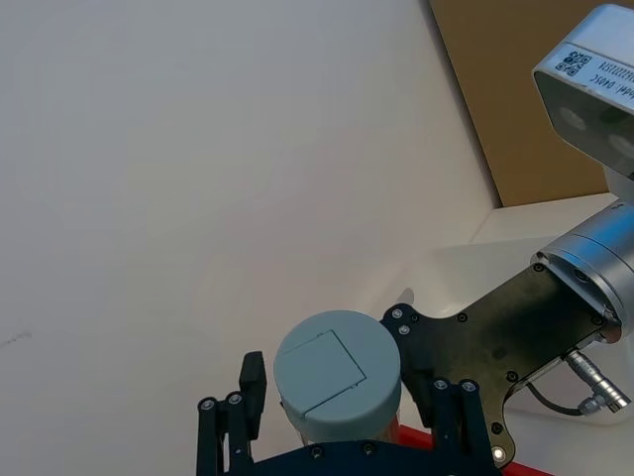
is the surface at [140, 286] more distant from the lens than the surface at [408, 324]
Return a boolean.

True

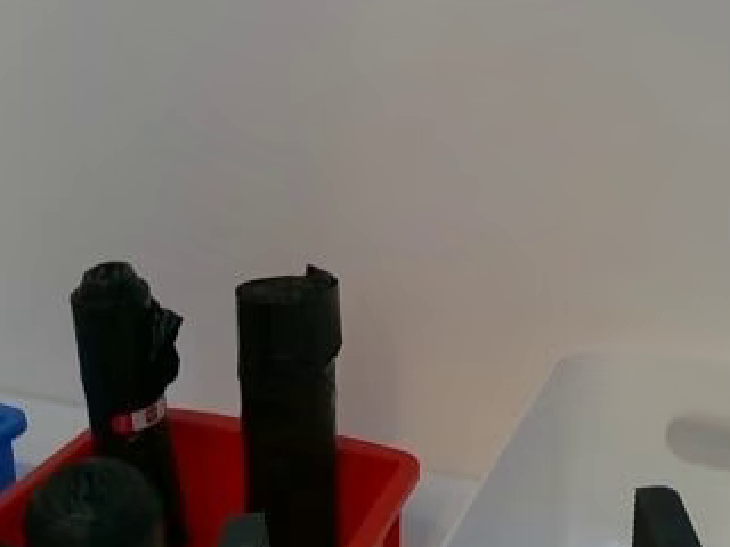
is the surface at [322, 292] more distant from the lens than the surface at [473, 176]
Return a boolean.

False

